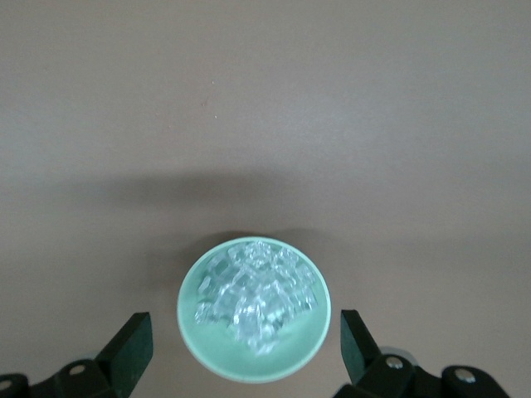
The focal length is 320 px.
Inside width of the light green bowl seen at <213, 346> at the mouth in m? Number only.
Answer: 0.126
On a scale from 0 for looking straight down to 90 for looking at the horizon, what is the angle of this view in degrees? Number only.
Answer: 7
